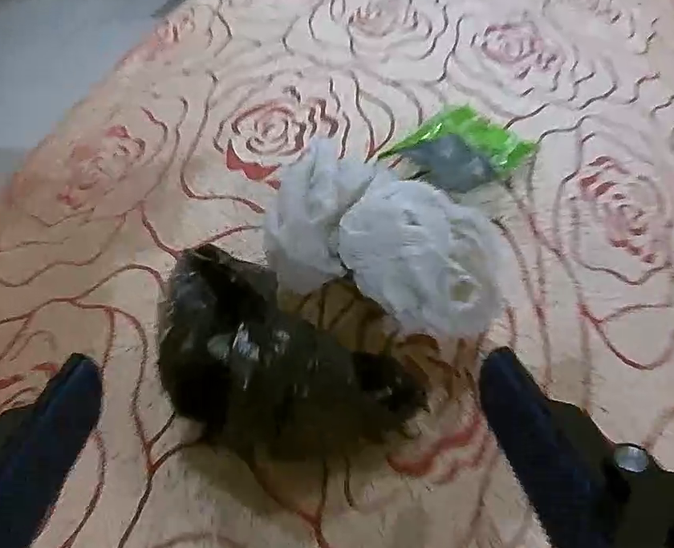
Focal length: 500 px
(1) Find a crumpled black bag and give the pixel.
Solution: [271, 364]
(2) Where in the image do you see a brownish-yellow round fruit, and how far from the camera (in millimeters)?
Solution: I can't tell, because I don't see any brownish-yellow round fruit.
(3) What's the depth of the rose-patterned tablecloth at pixel [616, 115] in this frame in millimeters? Reply in plain English.
Solution: From the viewpoint of this photo, the rose-patterned tablecloth at pixel [616, 115] is 237 millimetres away.
(4) 300 millimetres — is the green wrapper closer than that to the camera? Yes or no?
Solution: Yes
